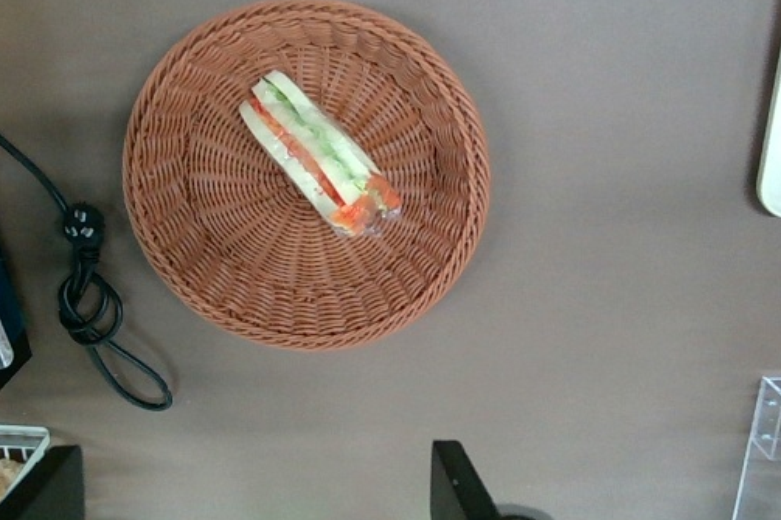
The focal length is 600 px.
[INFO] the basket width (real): 29.4 cm.
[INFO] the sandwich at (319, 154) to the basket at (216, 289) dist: 15.7 cm.
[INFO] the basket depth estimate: 52.4 cm.
